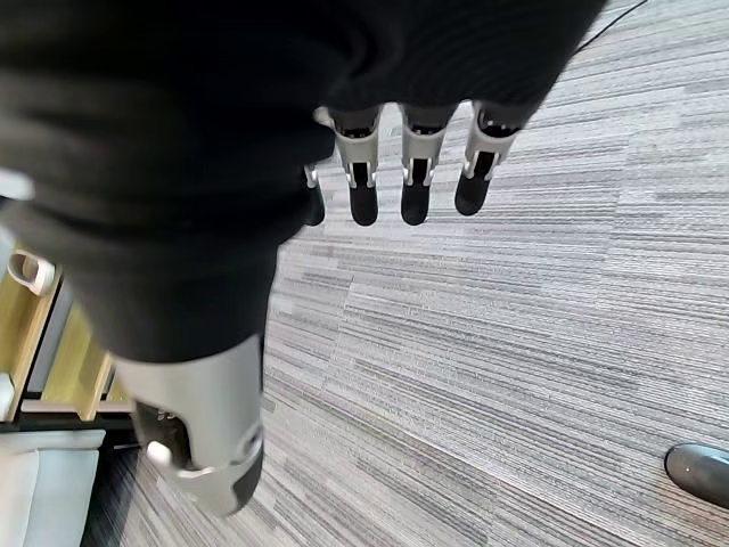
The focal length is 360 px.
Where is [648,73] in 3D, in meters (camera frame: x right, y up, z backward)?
(0.483, 0.350, -0.568)

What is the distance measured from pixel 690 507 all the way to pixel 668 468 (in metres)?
0.046

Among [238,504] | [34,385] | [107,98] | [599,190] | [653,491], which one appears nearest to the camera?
[107,98]

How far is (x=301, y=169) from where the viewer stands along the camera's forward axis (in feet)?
0.197

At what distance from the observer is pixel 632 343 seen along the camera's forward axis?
495 millimetres

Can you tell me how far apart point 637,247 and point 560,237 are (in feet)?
0.333

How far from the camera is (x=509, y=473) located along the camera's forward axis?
1.789 ft

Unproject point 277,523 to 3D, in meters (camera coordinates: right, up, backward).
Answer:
(-0.161, -0.522, -0.800)

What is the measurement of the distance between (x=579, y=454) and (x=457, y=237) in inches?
15.91

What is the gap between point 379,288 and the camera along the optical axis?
2.583 feet

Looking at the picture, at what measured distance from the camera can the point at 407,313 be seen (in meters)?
0.728

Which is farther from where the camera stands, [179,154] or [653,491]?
[653,491]

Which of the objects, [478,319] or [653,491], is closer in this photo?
[653,491]

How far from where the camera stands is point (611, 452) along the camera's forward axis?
1.575ft

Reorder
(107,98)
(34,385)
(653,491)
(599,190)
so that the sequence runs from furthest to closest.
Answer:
(34,385) > (599,190) > (653,491) > (107,98)

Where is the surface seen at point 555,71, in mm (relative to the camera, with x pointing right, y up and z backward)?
(40, 42, -69)

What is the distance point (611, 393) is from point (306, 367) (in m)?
0.594

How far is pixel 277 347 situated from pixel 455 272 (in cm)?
50.8

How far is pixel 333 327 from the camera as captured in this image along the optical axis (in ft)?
2.764

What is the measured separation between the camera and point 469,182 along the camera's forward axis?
16.7 cm

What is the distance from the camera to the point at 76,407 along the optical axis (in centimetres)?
99.6

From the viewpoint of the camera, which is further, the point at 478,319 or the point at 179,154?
the point at 478,319

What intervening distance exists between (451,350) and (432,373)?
0.184 ft
